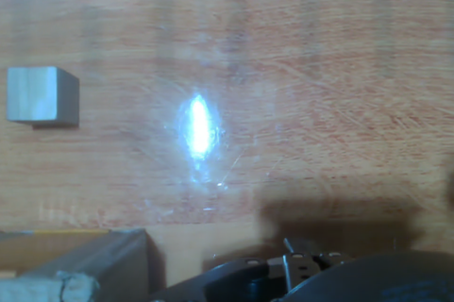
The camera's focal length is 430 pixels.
width of the block at (42,86), in cm? Answer in JSON.
Answer:
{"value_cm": 3.9}
How far away does the block at (42,86) sit from the point where this was shot, in cm? Answer in JSON.
Answer:
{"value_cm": 23.6}
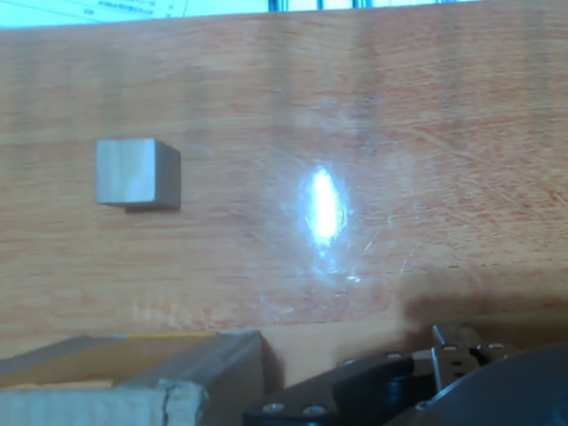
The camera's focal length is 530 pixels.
How far away does the block at (137,161) sit from the point where this was shot, in cm? Answer in JSON.
Answer:
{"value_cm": 25.2}
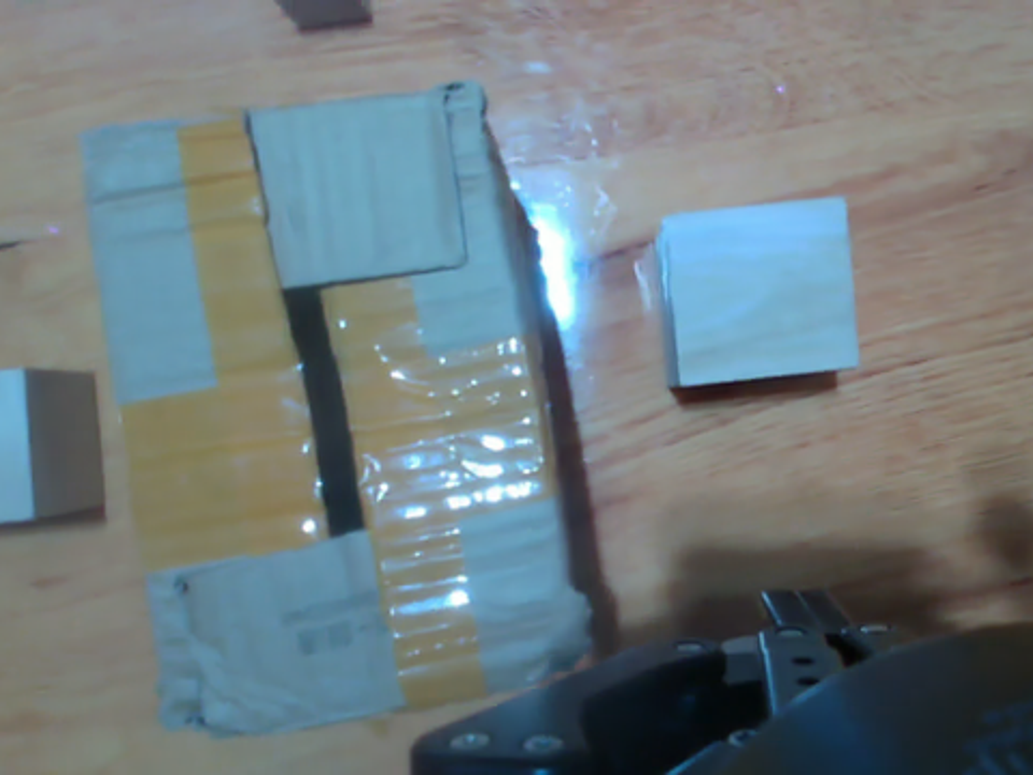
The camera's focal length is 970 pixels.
How far away does the block at (754,261) sit from the point where this was shot, in cm? Answer in JSON.
Answer:
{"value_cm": 31.9}
